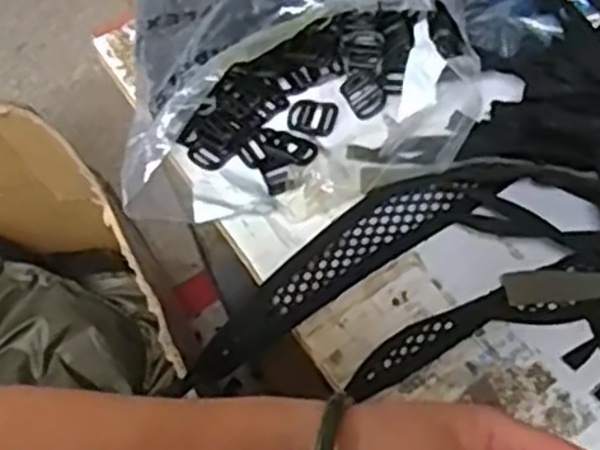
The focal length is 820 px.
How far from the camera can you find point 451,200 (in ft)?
1.792

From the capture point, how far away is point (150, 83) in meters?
0.563

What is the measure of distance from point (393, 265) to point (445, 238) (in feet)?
0.132

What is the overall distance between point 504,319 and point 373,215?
0.108m

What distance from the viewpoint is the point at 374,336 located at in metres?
0.514

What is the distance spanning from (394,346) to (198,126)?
212 mm

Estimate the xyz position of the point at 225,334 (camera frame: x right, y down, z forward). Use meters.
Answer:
(-0.047, 0.070, 0.531)

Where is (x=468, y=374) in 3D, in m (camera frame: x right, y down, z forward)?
(0.102, 0.090, 0.495)

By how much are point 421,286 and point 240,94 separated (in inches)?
7.59

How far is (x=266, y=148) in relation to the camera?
57.5 centimetres

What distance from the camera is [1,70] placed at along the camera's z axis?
1570 millimetres

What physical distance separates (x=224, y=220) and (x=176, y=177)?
44 mm

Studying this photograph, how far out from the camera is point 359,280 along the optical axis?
1.733ft

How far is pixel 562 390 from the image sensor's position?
485 mm

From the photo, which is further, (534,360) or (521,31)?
(521,31)

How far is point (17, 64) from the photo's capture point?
158.6 cm

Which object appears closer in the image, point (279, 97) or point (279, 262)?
point (279, 262)

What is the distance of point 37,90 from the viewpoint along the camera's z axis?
151.3 centimetres

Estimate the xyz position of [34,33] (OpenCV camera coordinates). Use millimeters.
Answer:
(-518, -377, 1620)

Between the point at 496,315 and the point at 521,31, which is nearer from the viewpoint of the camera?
the point at 496,315

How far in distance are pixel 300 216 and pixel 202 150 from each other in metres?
0.087
